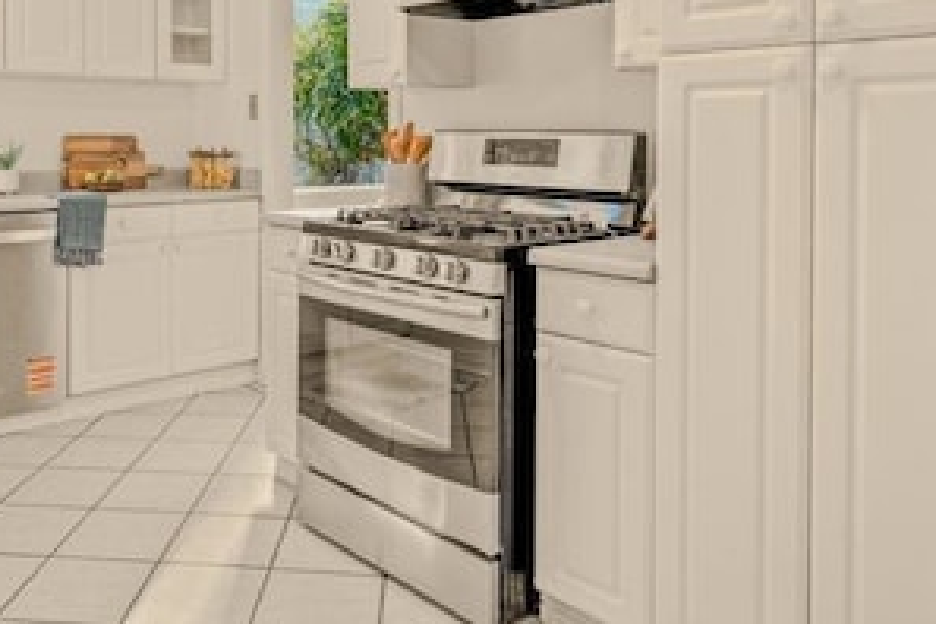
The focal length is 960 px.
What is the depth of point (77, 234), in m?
3.97
